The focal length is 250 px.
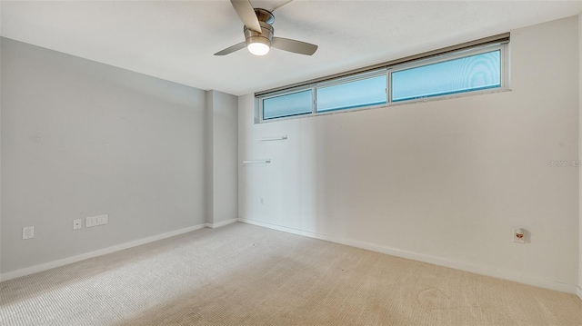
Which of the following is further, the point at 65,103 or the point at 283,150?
the point at 283,150

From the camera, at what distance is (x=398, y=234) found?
2.88 metres

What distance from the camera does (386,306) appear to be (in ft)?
6.31

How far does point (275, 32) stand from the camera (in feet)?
7.40

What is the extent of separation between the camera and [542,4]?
1862 mm

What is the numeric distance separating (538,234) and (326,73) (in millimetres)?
2755

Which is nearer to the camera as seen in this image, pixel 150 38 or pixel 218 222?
pixel 150 38

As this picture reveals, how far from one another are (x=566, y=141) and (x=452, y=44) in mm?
1295

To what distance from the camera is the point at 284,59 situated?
2.83 metres

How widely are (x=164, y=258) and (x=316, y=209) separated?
2005mm

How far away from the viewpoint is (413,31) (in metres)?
2.23

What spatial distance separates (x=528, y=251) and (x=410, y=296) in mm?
1199

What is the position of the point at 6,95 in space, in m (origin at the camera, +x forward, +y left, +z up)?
(2.33, 2.69, 0.64)

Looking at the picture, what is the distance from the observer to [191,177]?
3.96 meters

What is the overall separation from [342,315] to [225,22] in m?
2.49

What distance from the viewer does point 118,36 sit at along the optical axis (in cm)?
229

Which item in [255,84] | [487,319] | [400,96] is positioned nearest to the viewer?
[487,319]

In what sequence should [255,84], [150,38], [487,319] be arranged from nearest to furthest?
[487,319] → [150,38] → [255,84]

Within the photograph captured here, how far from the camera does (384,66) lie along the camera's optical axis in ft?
9.86

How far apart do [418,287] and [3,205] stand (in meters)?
3.91

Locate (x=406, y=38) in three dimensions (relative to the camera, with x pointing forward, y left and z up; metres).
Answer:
(2.36, -1.11, 1.19)

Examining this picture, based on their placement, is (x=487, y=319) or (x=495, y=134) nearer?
(x=487, y=319)

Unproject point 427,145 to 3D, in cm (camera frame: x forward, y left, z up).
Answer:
(269, -150, 19)
